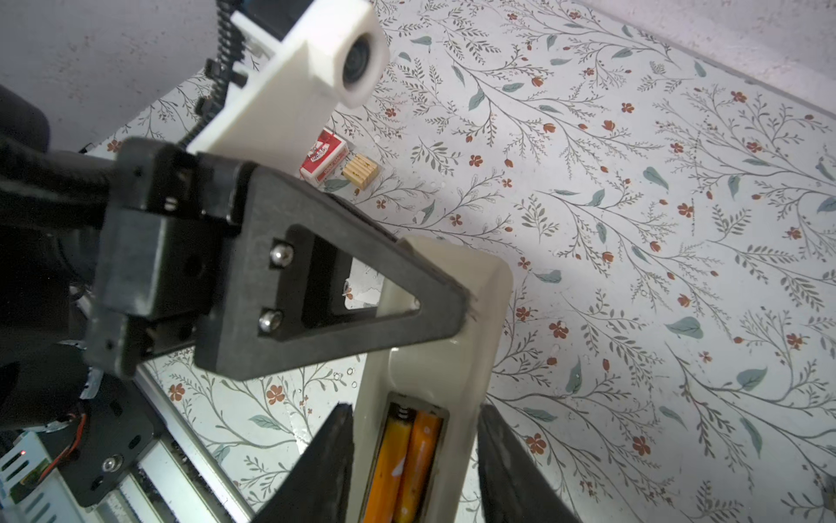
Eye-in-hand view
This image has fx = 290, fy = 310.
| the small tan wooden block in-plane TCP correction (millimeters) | left: 57, then up: 17 |
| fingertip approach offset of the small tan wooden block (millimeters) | 278 |
